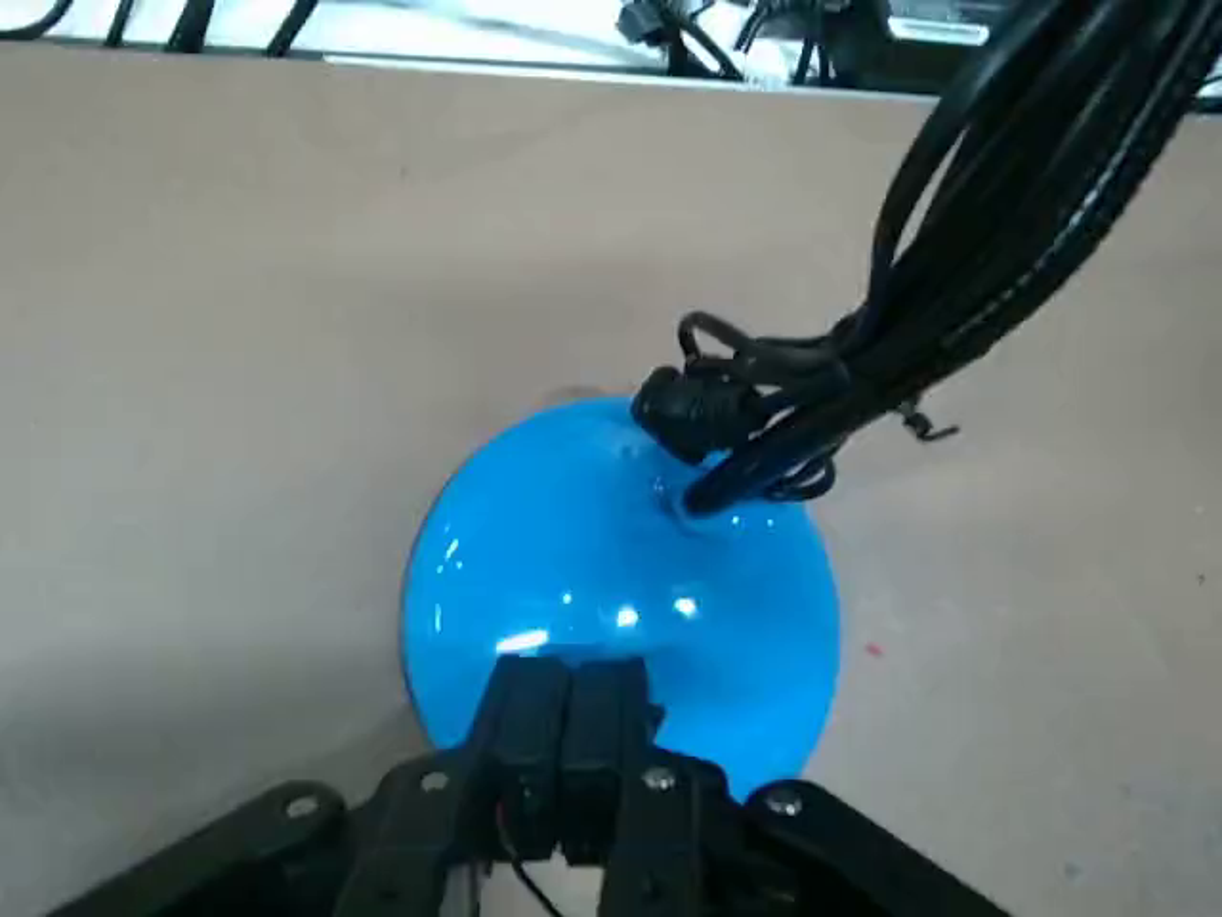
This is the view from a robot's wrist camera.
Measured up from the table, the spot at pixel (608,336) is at zero centimetres.
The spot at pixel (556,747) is eleven centimetres above the table.
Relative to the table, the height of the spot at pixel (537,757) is eleven centimetres.
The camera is twenty-three centimetres above the table.
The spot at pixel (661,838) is fourteen centimetres above the table.
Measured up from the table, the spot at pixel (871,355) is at twelve centimetres.
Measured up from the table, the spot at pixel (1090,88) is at seventeen centimetres.
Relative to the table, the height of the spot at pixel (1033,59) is seventeen centimetres.
